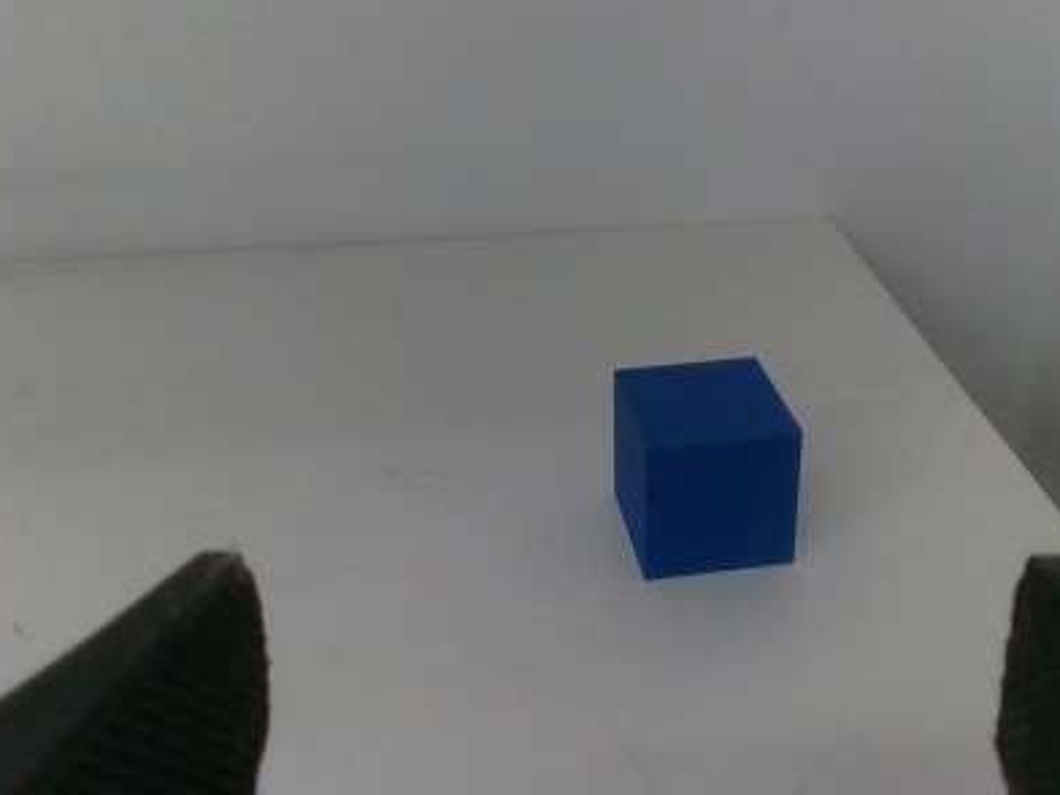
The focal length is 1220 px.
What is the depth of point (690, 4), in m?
0.621
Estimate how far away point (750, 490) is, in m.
0.387
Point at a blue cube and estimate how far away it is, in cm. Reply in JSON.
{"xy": [704, 428], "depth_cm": 38.5}
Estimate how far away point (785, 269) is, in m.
0.624
